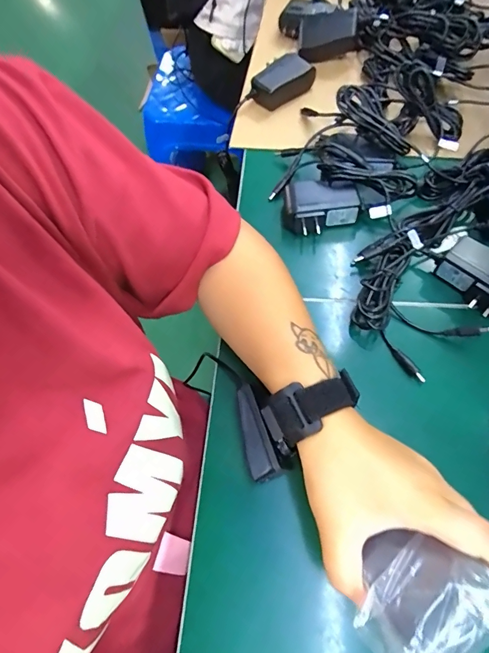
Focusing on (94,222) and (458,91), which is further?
(458,91)

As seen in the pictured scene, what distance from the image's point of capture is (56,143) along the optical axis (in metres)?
0.205

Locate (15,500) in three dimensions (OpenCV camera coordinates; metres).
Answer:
(-0.111, 0.085, 0.190)

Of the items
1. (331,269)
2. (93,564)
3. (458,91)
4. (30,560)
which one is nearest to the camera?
(30,560)

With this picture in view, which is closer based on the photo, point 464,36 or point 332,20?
point 464,36

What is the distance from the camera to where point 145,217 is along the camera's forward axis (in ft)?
0.827

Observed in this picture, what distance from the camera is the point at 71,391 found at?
215mm

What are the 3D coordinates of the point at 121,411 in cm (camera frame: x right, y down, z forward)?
(-7.7, 5.3, 24.4)

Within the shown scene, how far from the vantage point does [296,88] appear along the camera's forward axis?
18.39 inches

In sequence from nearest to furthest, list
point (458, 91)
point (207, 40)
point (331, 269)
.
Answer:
1. point (331, 269)
2. point (458, 91)
3. point (207, 40)

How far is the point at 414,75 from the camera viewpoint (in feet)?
1.335

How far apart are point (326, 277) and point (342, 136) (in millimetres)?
150

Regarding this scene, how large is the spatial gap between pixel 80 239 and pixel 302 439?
182 mm

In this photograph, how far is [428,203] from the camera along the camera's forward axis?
394 millimetres

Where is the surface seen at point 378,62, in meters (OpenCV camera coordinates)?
(0.164, -0.323, 0.477)

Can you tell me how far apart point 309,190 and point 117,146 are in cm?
20.2

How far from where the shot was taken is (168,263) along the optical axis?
0.922 ft

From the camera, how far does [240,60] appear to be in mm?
771

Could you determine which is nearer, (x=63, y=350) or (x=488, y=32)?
(x=63, y=350)

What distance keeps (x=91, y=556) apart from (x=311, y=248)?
31.4 centimetres

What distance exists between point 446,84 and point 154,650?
2.103 feet

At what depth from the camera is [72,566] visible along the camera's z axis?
0.205 metres

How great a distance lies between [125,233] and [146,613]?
12.16 inches
